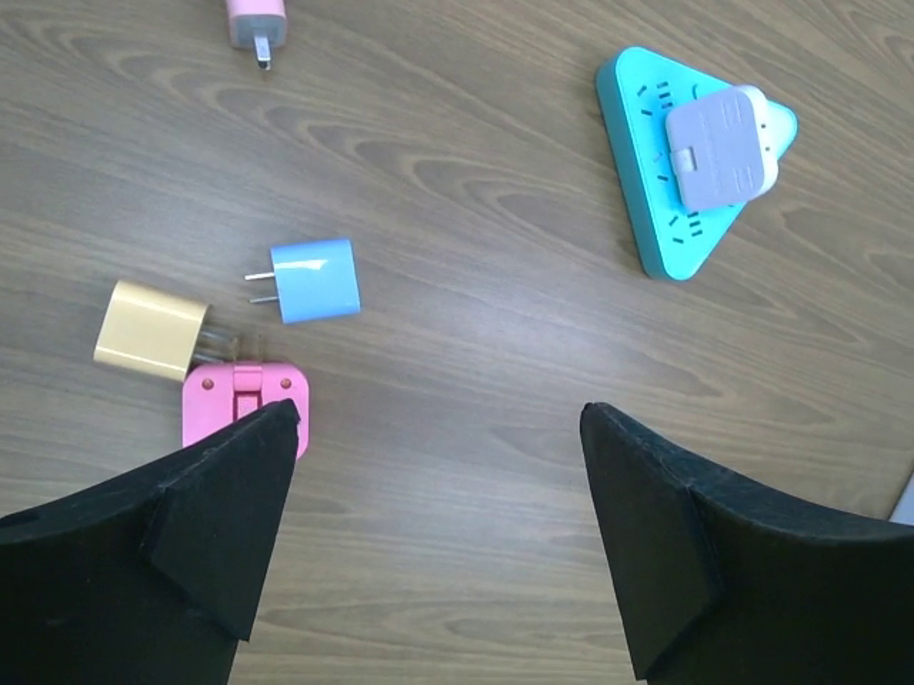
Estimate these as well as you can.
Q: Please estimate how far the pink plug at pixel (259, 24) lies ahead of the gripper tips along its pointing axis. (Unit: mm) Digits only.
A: 213
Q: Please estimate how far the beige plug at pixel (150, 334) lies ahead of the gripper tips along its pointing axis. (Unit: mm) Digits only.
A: 95
